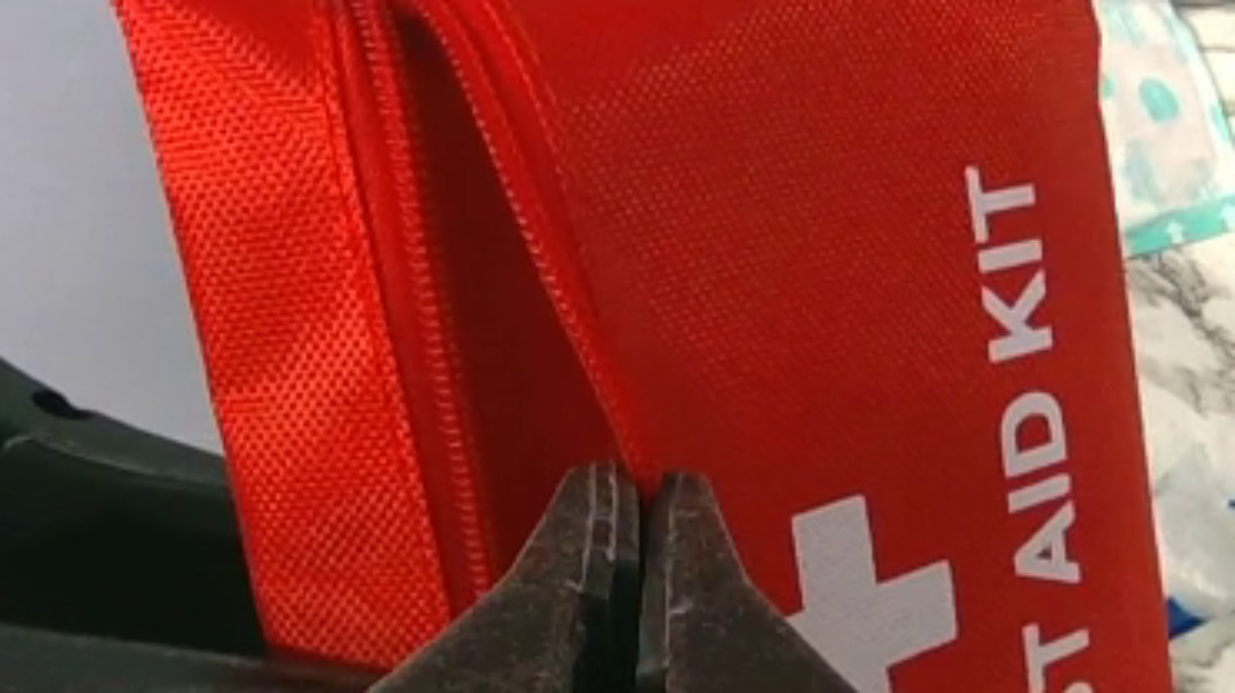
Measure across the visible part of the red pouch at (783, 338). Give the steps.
True span ≈ 11.8 cm
Endpoints: (212, 389), (1128, 308)
Span in the image = √((1128 - 212)² + (389 - 308)²) = 920 px
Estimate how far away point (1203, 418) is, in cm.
33.1
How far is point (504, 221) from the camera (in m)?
0.143
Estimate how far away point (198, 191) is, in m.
0.138
